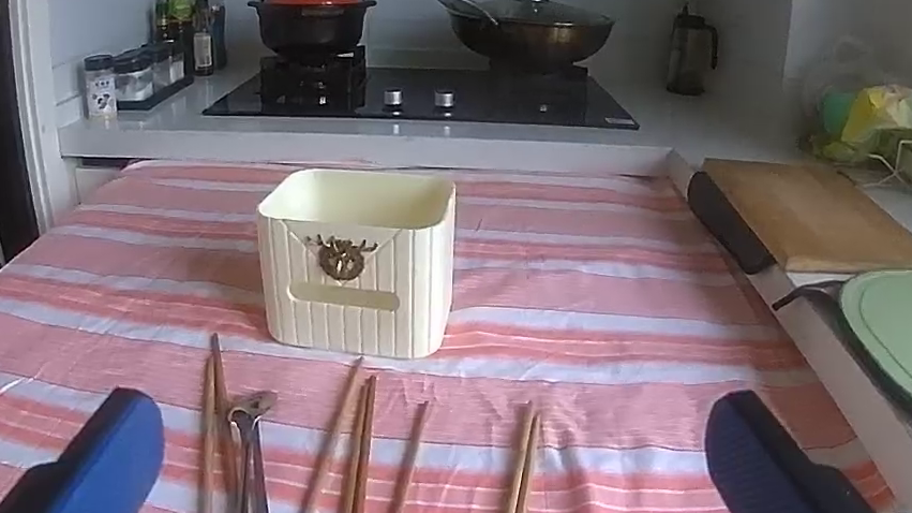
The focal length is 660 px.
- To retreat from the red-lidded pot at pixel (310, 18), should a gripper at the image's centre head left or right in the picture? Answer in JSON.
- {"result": "right"}
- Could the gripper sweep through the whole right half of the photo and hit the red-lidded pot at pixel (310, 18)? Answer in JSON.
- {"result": "no"}
